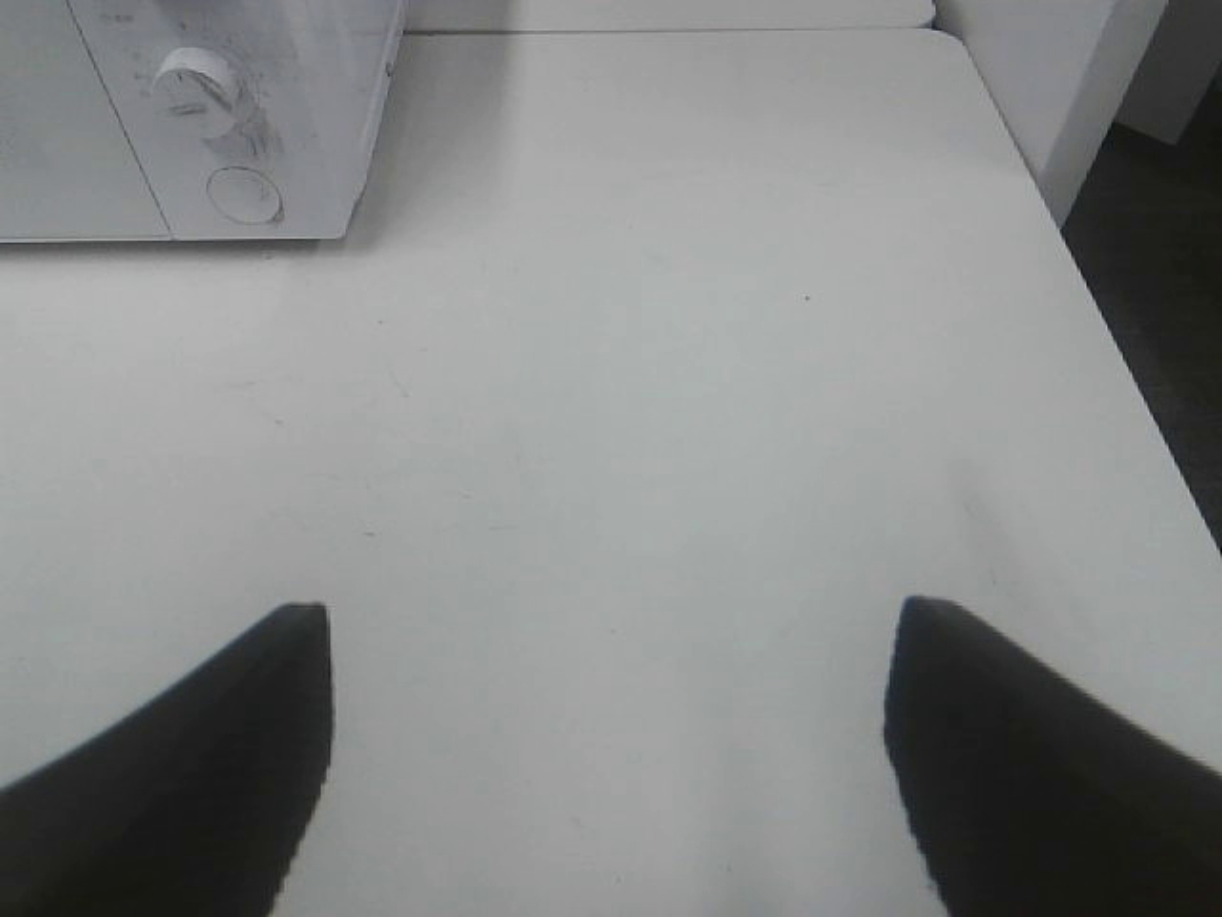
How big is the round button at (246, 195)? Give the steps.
Actual size ~ 3.6 cm
Endpoints: (209, 195), (279, 195)
Size in the image = 279 - 209 = 70 px
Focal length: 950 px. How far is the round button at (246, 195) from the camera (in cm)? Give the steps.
Distance = focal length * actual size / size in the image = 950 * 3.6 / 70 = 48.9 cm
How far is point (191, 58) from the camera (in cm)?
42.4
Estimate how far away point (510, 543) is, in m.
0.409
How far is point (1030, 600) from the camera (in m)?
0.392
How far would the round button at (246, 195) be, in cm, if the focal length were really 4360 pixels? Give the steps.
Distance = focal length * actual size / size in the image = 4360 * 3.6 / 70 = 224.2 cm
